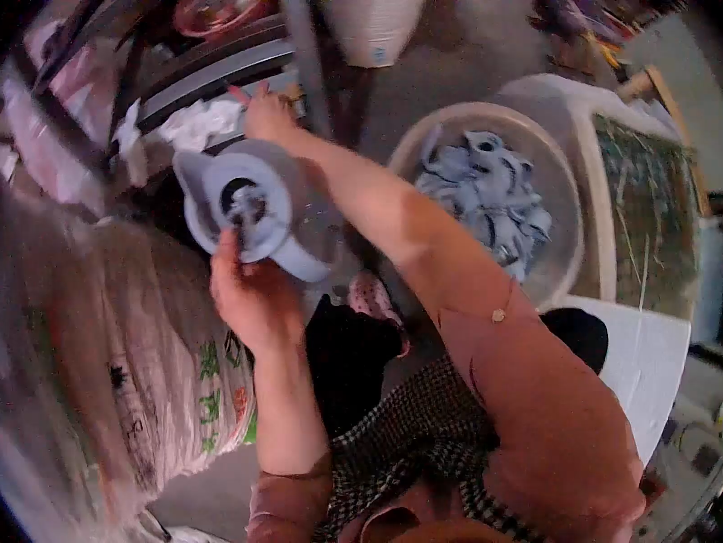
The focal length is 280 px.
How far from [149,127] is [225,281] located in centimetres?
49.4

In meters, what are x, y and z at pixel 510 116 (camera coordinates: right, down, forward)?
(0.404, -0.431, 0.599)

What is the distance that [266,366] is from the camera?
0.725ft

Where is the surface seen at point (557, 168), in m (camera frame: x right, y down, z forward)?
(0.536, -0.289, 0.586)

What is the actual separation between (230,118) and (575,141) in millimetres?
804

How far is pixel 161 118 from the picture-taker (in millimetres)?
388

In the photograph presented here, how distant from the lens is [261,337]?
0.208 m

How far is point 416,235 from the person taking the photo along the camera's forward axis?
242 mm

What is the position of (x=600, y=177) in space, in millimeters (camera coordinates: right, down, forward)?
(590, -243, 470)

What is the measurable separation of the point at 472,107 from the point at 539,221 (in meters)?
0.366

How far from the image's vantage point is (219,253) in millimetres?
187

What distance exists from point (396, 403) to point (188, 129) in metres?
0.596

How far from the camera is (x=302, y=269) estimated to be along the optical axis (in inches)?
9.00

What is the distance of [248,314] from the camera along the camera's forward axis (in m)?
0.200

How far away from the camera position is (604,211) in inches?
18.86

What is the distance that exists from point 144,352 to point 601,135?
1.090m

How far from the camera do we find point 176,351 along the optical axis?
0.387 meters
